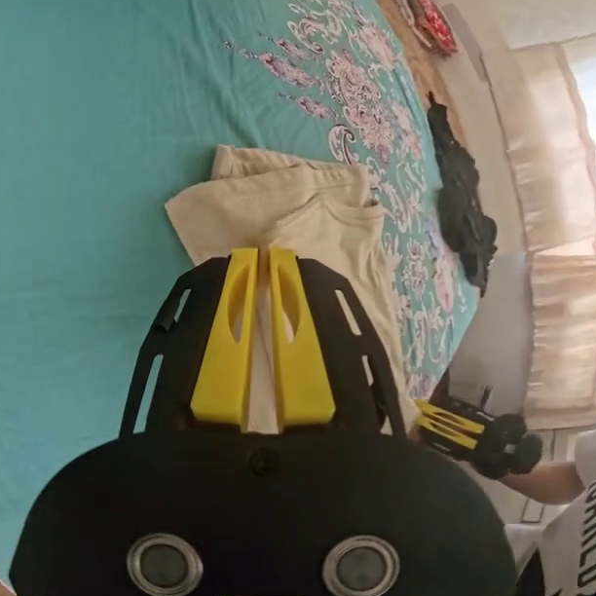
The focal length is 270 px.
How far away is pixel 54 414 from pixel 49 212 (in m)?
0.149

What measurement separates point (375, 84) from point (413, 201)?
30.6 cm

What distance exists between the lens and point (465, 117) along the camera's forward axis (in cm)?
149.1

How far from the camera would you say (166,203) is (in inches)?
8.03

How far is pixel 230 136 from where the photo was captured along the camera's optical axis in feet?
0.815

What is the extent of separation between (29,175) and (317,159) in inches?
13.20

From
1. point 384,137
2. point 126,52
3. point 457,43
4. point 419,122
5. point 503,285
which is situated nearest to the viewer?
point 126,52

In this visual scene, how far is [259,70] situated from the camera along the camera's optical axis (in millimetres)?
277

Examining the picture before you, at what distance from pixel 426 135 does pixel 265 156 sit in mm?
790

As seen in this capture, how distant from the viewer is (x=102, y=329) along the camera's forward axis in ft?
0.561

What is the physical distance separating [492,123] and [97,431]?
7.790 ft

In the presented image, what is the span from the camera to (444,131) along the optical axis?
982 mm

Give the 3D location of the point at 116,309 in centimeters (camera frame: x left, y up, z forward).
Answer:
(13.5, -1.3, 17.8)

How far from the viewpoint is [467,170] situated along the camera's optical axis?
120.5cm

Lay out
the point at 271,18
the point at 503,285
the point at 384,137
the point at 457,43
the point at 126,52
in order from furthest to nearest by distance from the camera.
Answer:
the point at 503,285 → the point at 457,43 → the point at 384,137 → the point at 271,18 → the point at 126,52

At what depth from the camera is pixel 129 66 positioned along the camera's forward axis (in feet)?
0.543

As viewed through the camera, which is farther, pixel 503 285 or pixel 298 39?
pixel 503 285

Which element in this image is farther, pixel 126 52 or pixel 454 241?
pixel 454 241

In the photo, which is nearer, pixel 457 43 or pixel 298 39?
pixel 298 39

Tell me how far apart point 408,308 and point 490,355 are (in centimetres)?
239.8

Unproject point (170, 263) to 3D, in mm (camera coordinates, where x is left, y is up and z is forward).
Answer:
(105, 26, 210)

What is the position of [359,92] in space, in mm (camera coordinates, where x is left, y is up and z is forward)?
(-141, 418, 459)

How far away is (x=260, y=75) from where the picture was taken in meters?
0.278
